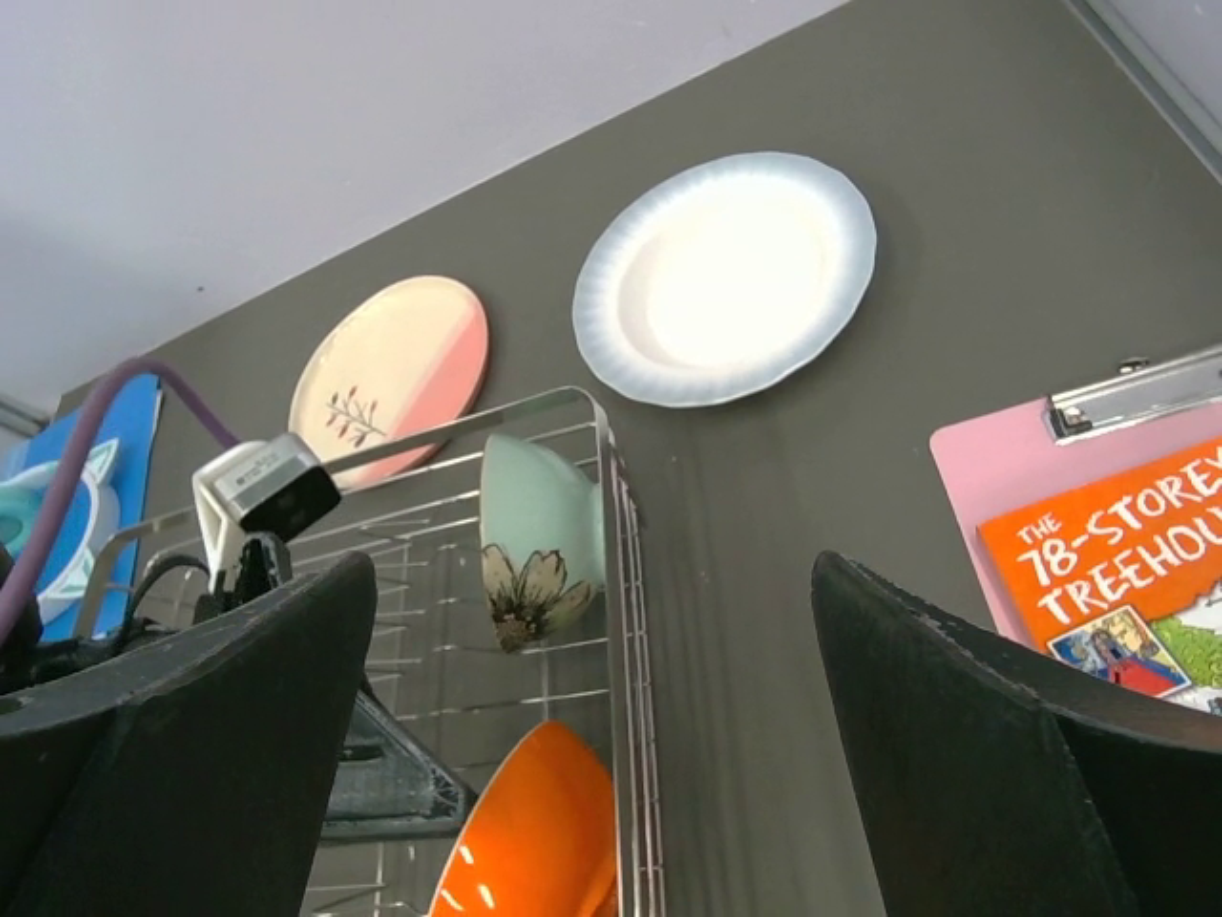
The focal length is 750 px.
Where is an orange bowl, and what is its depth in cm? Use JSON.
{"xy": [531, 854], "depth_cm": 28.9}
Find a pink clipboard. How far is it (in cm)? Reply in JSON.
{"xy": [1007, 459], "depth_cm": 40.1}
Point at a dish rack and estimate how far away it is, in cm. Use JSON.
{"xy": [468, 698], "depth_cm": 47.9}
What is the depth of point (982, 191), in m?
0.484
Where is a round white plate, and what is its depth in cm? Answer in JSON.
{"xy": [722, 281], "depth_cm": 51.9}
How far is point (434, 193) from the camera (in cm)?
74.3
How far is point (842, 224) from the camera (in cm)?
47.6
